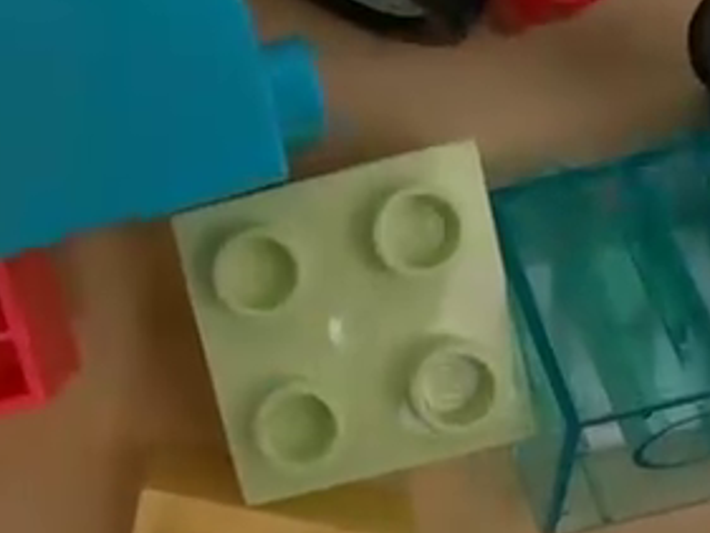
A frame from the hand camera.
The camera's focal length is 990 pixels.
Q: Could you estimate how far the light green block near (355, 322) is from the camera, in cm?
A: 10.2 cm
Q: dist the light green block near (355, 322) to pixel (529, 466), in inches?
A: 1.2 in
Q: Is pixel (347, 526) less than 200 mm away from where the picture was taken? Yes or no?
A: yes
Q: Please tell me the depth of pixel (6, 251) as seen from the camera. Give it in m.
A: 0.090 m
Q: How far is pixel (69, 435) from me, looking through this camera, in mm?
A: 119 mm
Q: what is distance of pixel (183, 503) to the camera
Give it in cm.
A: 10.4 cm
